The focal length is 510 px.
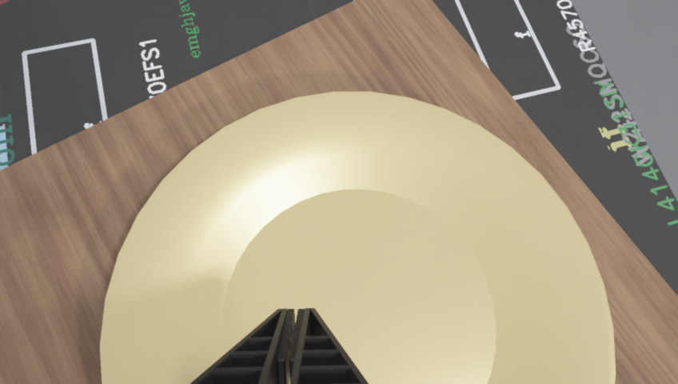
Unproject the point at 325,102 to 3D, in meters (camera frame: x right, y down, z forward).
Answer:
(-0.008, -0.051, 0.292)

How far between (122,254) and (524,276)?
0.689 ft

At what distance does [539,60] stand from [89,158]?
11.42 inches

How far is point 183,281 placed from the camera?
262 millimetres

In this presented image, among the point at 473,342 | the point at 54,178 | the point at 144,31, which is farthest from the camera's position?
the point at 144,31

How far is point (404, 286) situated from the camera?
27.6 cm

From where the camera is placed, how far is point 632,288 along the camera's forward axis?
28.8 cm

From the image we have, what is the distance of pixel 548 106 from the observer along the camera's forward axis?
0.33 metres

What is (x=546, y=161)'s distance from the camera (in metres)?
0.31

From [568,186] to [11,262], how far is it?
0.32 meters

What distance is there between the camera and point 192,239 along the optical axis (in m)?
0.27

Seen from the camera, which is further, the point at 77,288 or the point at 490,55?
the point at 490,55

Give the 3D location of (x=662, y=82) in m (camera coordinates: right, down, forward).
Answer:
(0.700, -0.236, 1.101)

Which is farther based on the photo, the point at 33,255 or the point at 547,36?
the point at 547,36

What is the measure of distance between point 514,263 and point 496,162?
0.188 feet

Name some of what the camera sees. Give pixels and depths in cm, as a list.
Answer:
- plate (360, 248): 28.2 cm

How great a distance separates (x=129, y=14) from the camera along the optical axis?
0.33 metres

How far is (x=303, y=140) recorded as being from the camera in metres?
0.29
